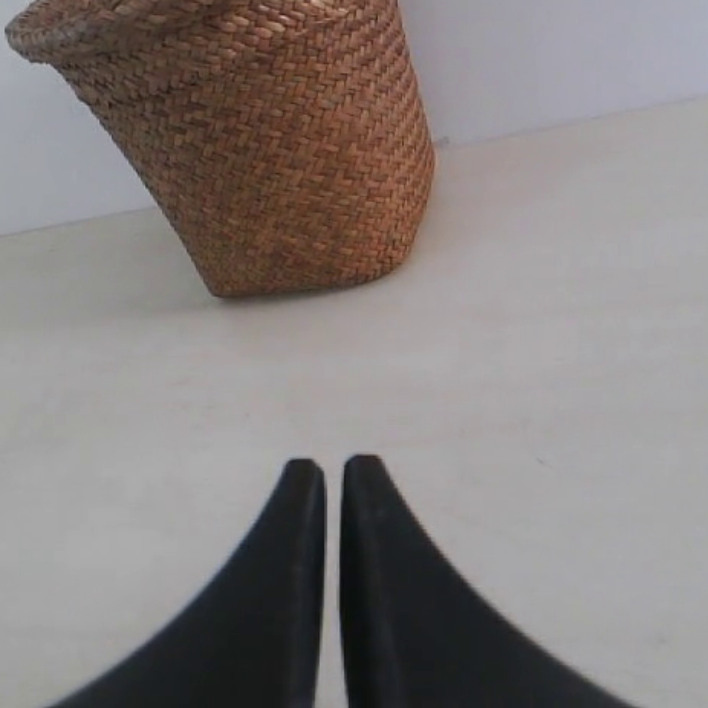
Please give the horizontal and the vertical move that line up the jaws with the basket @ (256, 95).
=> left 4.0cm, up 3.6cm
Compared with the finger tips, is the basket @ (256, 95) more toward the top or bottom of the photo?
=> top
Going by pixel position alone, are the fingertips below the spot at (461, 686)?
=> nope
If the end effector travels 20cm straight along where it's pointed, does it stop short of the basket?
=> yep
